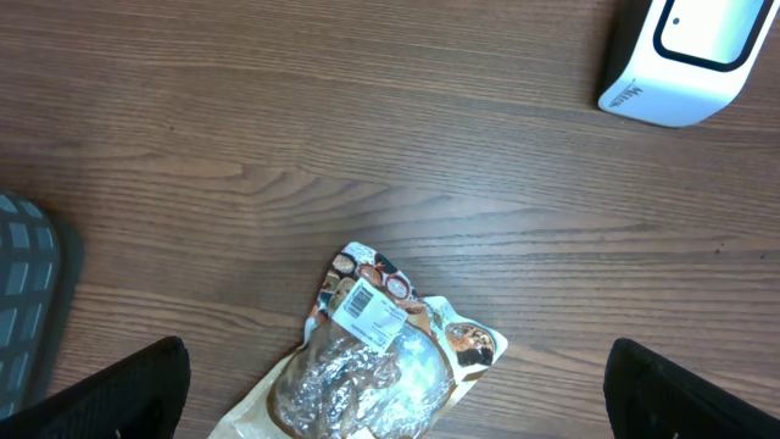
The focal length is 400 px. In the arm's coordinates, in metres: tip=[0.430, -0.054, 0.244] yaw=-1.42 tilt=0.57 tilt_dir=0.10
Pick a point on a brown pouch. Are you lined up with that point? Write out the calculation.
Brown pouch: pixel (379, 367)
Spot straight below the gripper: (381, 294)
Error right in the image ≈ -0.001 m
Error up in the image ≈ -0.056 m
Image right, in the arm's axes = (cos(yaw), sin(yaw)) = (cos(-1.42), sin(-1.42)) = (0.150, -0.989)
Image up, in the arm's axes = (-sin(yaw), cos(yaw)) = (0.989, 0.150)
Move = error right × image right + error up × image up = -0.001 × (0.150, -0.989) + (-0.056) × (0.989, 0.150) = (-0.056, -0.007) m
New position = tip + move = (0.430, -0.054) + (-0.056, -0.007) = (0.374, -0.061) m
Length of the move = √((-0.056)² + (-0.007)²) = 0.056 m
Lined up (within 0.02 m)? 0.056 ≥ 0.02, so no
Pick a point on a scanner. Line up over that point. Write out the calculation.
Scanner: pixel (683, 55)
Spot straight below the gripper: (381, 294)
Error right in the image ≈ 0.224 m
Error up in the image ≈ 0.183 m
Image right, in the arm's axes = (cos(yaw), sin(yaw)) = (cos(-1.42), sin(-1.42)) = (0.150, -0.989)
Image up, in the arm's axes = (-sin(yaw), cos(yaw)) = (0.989, 0.150)
Move = error right × image right + error up × image up = 0.224 × (0.150, -0.989) + 0.183 × (0.989, 0.150) = (0.215, -0.194) m
New position = tip + move = (0.430, -0.054) + (0.215, -0.194) = (0.645, -0.248) m
Length of the move = √(0.215² + (-0.194)²) = 0.290 m
Lined up to begin with (within 0.02 m)? 0.290 ≥ 0.02, so no
